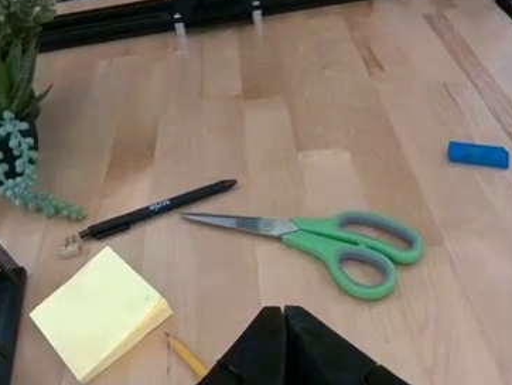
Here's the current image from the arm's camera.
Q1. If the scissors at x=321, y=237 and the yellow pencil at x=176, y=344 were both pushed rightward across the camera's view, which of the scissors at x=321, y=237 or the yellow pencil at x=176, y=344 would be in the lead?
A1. the scissors

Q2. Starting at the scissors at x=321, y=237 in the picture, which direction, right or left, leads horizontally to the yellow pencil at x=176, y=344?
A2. left

